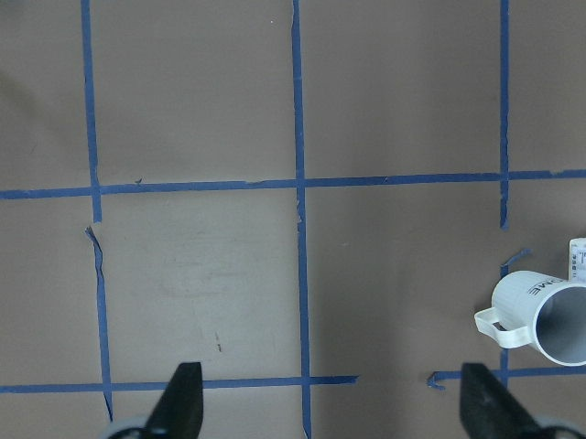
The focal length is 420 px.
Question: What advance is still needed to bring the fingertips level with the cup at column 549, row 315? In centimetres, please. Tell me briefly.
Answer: Estimated 33.5cm.

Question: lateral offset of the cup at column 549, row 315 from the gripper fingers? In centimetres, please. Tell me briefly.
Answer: It's 28.6cm to the right.

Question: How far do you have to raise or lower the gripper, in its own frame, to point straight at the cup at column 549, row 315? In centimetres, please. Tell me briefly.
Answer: Move the gripper 9.3cm down.

